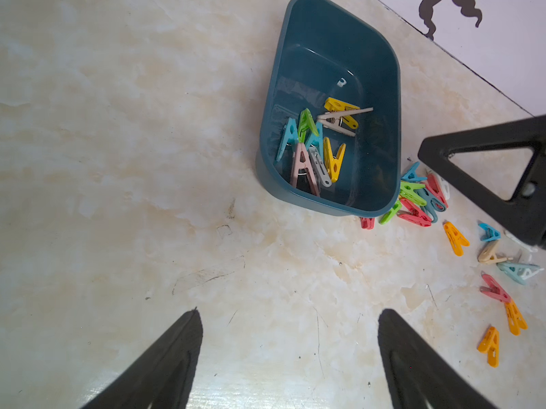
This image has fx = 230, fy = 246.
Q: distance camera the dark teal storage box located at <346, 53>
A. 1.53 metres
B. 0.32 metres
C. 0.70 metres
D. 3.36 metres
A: B
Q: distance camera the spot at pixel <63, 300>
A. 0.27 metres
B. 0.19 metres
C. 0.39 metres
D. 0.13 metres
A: B
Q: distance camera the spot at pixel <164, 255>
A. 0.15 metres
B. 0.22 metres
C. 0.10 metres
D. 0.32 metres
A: B
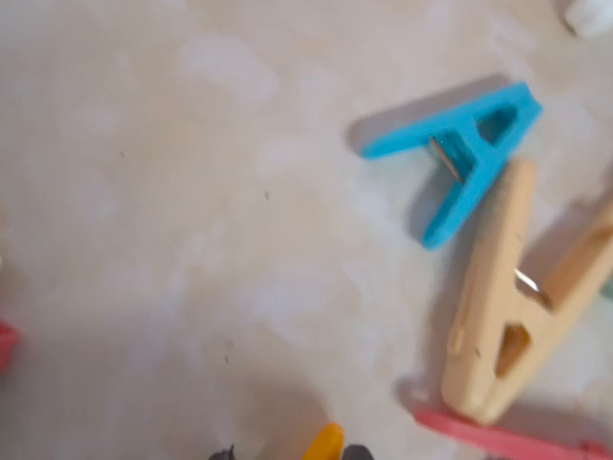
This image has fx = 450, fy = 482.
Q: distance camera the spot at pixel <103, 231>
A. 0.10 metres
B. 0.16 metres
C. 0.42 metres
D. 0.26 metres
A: A
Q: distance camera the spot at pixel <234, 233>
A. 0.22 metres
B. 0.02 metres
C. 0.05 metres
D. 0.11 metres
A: D
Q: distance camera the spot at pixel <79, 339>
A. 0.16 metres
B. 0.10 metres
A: B
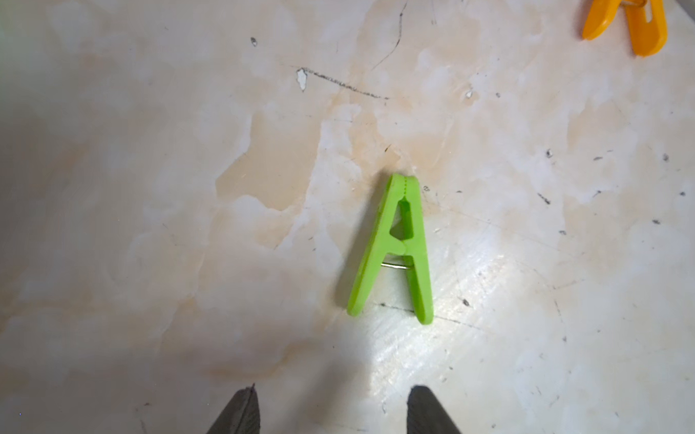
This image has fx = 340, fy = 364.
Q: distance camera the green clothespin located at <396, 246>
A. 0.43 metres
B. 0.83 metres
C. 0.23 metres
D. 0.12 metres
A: D
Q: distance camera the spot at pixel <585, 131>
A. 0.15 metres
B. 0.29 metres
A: A
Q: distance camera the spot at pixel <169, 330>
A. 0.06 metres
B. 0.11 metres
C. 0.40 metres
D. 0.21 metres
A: B
